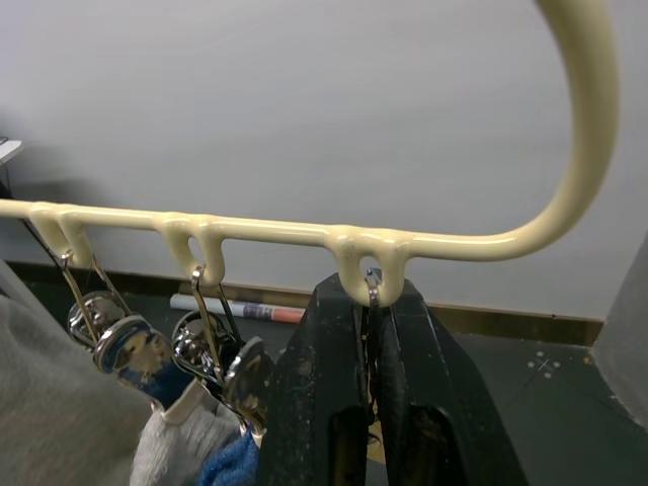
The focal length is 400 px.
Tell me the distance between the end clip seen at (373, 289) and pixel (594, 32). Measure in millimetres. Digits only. 54
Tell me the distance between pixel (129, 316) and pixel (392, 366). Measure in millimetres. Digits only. 96
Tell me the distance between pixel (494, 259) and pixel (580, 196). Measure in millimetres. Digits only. 17
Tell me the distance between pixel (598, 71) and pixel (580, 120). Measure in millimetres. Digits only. 8
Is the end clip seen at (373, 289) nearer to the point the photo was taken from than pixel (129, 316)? yes
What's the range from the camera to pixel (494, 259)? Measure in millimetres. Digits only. 70
